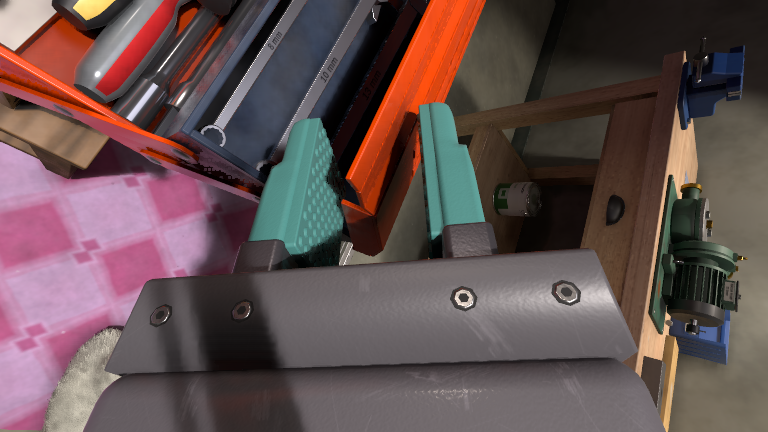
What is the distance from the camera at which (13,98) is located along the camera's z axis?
0.209 meters

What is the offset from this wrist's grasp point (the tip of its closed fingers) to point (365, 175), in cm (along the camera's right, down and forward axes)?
(-0.3, 1.2, -2.8)

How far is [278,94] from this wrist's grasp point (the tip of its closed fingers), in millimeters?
94

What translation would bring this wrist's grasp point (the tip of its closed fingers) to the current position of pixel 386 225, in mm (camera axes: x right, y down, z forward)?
(3, 28, 17)

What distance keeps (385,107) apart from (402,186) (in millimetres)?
53

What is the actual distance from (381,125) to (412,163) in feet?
0.179

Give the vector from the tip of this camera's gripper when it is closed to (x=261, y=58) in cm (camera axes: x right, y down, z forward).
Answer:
(-6.2, -5.8, 4.9)

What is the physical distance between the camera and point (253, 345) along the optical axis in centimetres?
6.3

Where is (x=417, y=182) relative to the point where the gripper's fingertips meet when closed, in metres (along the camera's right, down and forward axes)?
(0.154, -0.128, 1.419)

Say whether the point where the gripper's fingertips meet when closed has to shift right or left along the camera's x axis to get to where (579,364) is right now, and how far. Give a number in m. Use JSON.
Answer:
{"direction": "right", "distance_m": 0.033}

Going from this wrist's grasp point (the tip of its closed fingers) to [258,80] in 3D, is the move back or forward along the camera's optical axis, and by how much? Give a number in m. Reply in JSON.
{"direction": "forward", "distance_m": 0.053}

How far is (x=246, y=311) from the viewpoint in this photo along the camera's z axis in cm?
6.7

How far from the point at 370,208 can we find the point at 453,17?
9.0cm

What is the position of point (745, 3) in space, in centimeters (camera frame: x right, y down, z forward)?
(172.1, -101.2, 162.5)

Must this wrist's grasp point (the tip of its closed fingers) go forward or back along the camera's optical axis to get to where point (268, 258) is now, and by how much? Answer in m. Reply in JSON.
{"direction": "back", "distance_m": 0.048}

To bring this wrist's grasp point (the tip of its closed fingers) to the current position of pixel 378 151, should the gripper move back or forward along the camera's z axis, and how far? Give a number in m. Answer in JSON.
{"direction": "back", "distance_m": 0.024}

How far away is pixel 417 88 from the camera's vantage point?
0.414 feet

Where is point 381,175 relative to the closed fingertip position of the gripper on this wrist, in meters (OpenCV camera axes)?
(0.002, 0.010, -0.012)

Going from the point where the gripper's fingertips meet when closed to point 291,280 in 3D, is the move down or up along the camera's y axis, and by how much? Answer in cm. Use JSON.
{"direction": "down", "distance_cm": 3.7}

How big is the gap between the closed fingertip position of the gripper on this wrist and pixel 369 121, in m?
0.115
